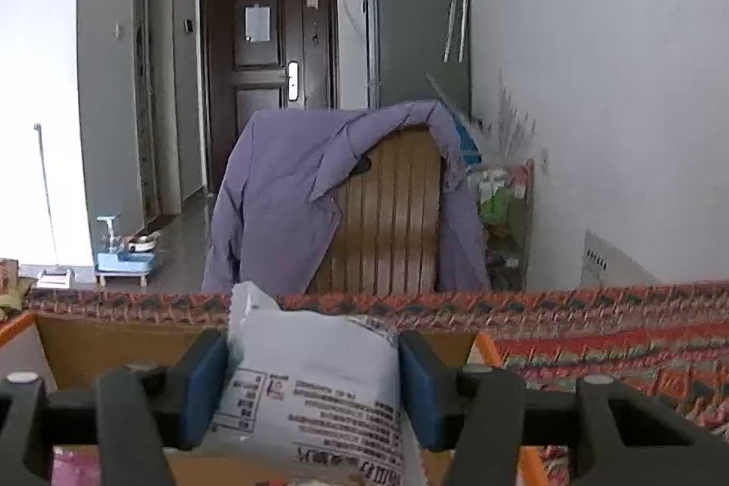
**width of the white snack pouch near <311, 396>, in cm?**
The white snack pouch near <311, 396>: about 3.8cm.

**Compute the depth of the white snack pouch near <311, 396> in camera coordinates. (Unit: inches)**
I'd estimate 4.5in.

